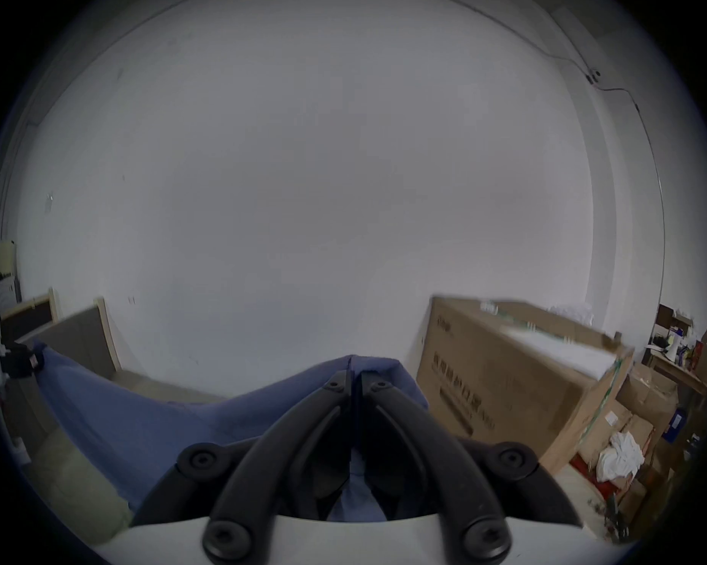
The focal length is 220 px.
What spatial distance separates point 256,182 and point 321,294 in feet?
1.434

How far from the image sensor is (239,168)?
597 millimetres

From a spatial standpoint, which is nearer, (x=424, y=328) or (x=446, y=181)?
(x=446, y=181)

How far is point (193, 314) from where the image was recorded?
659 mm

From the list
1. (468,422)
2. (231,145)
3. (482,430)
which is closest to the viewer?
(482,430)

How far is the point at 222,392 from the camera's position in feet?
2.386

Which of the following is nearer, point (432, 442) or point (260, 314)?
point (432, 442)

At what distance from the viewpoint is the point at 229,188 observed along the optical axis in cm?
60.5

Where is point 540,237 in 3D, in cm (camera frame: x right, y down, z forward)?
(90.4, -22.0, 77.3)

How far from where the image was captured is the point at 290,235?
26.19 inches

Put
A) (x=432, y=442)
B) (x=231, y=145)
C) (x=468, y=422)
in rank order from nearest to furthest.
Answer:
(x=432, y=442) → (x=468, y=422) → (x=231, y=145)

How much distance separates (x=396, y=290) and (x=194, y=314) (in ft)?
2.477

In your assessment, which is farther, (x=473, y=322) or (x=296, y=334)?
(x=296, y=334)

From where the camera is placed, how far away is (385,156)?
65.4cm

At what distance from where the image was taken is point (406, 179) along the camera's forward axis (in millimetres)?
677

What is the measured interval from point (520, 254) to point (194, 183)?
1.346 meters

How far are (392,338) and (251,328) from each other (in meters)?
0.514

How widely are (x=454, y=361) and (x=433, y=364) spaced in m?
0.132

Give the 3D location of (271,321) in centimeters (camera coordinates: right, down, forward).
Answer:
(-28.5, 13.3, 70.6)

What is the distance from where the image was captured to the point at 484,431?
1.258 ft

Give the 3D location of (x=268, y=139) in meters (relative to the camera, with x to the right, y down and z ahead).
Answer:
(-0.289, -0.484, 0.592)

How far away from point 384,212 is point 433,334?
0.466 metres

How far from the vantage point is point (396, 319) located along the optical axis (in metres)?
0.769
